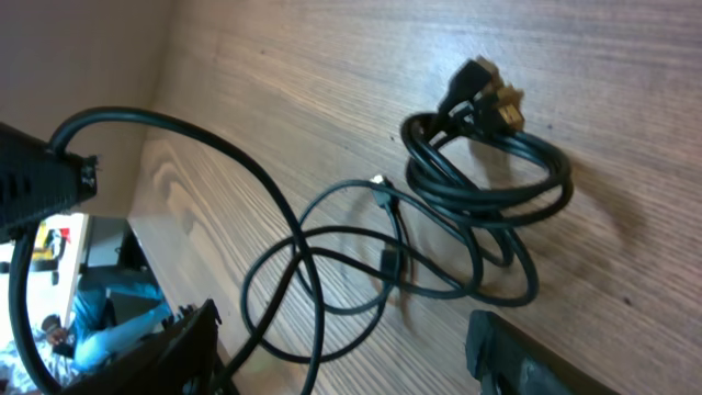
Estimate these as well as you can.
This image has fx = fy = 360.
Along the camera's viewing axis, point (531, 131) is 221 mm out.
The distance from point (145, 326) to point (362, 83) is 2303 mm.
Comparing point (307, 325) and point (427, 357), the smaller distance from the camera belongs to point (427, 357).
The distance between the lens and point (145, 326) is 2083 mm.
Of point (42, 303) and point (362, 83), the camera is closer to point (362, 83).
